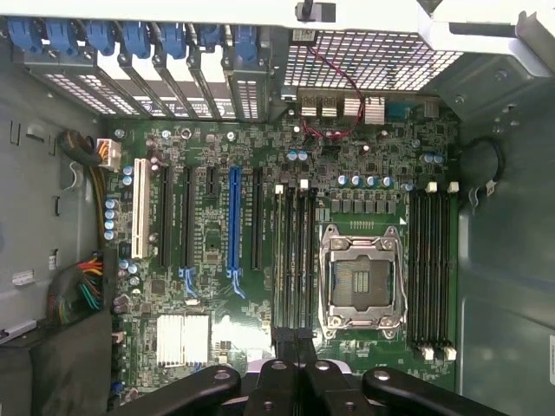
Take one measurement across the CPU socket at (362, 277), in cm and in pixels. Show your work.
Real size: about 8.4 cm
Endpoints: (362, 237), (362, 328)
Apparent size = 328 - 237 = 91 px
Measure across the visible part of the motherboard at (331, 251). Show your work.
Real size: about 30.8 cm
Endpoints: (120, 258), (455, 247)
Apparent size = sqrt((455 - 120)^2 + (258 - 247)^2) = 335 px
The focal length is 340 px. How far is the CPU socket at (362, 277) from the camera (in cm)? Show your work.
Depth = focal length * real size / apparent size = 340 * 8.4 / 91 = 31.4 cm
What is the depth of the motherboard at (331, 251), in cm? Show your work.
Depth = focal length * real size / apparent size = 340 * 30.8 / 335 = 31.3 cm
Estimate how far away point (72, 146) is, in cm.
24.5
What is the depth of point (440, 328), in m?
0.314
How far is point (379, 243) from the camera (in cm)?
31.4
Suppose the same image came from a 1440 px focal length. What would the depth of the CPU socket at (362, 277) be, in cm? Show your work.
Depth = focal length * real size / apparent size = 1440 * 8.4 / 91 = 132.9 cm
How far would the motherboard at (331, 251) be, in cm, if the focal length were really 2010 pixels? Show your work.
Depth = focal length * real size / apparent size = 2010 * 30.8 / 335 = 184.8 cm
